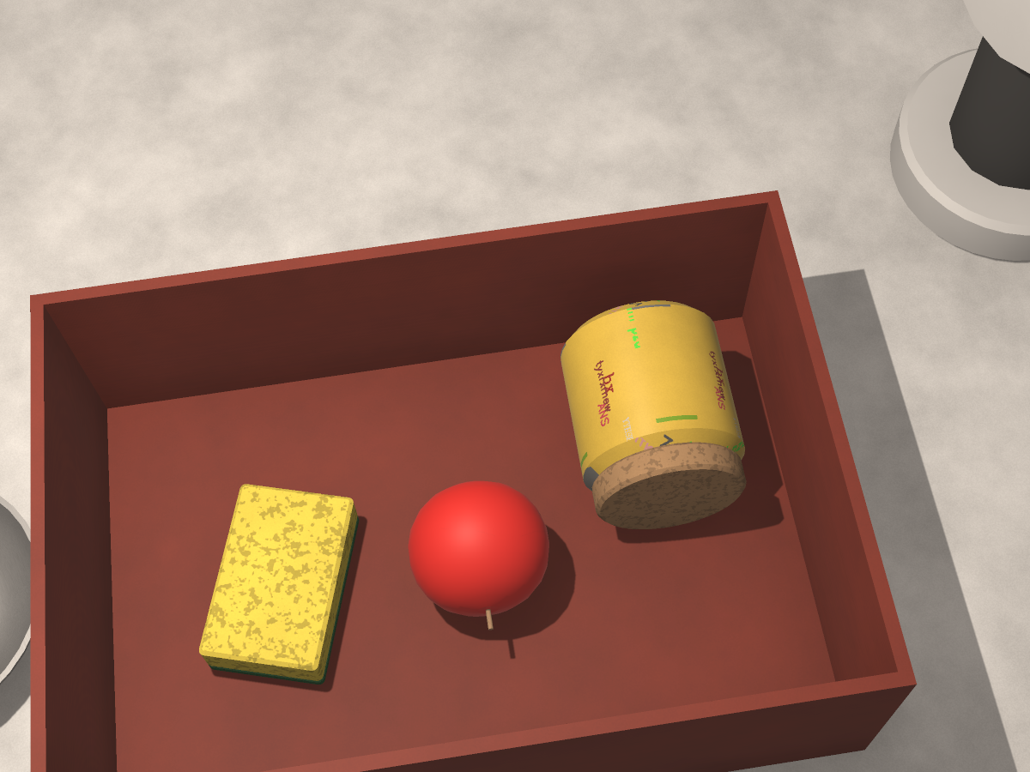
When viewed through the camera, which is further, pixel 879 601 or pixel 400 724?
pixel 400 724

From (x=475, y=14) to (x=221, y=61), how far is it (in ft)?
0.548

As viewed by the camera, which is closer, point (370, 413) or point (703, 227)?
point (703, 227)

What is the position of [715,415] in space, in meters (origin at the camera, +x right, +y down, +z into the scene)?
(0.101, 0.015, 0.741)

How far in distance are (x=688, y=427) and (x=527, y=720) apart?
0.559 ft

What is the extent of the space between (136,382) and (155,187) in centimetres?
15.3

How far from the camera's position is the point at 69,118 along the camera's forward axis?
0.935 m

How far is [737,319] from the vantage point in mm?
853

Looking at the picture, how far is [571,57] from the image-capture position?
948 mm

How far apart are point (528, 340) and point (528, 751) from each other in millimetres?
274

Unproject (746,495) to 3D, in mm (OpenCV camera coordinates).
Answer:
(126, 60, 803)

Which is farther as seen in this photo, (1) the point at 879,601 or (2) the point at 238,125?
(2) the point at 238,125

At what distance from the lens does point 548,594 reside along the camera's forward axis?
0.780 m

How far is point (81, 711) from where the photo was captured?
69.6 cm

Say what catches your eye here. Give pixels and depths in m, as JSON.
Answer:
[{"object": "sponge", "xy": [281, 584], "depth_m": 0.757}]

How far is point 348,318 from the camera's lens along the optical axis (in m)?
0.789

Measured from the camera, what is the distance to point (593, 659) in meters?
0.764

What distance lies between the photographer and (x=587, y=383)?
0.760 meters
